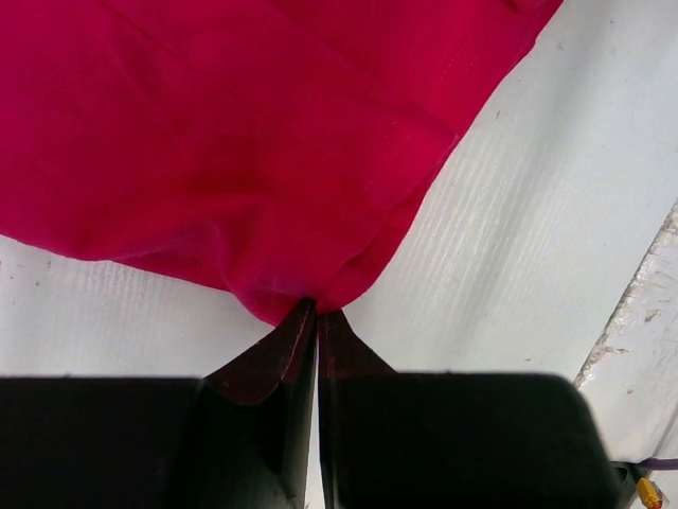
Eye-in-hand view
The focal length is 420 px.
Q1. What's the camera depth reading for the red t-shirt @ (244, 138), in millimetres?
A1. 139

Q2. Between point (232, 299) and point (49, 249), which is at greater depth?
A2. point (232, 299)

Q3. Please tell me the depth of point (423, 292) as seen from the camera. (Unit: millimetres)
A3. 187

Q4. Give me the range from the camera to point (408, 42). (Unit: millimetres)
A4. 142

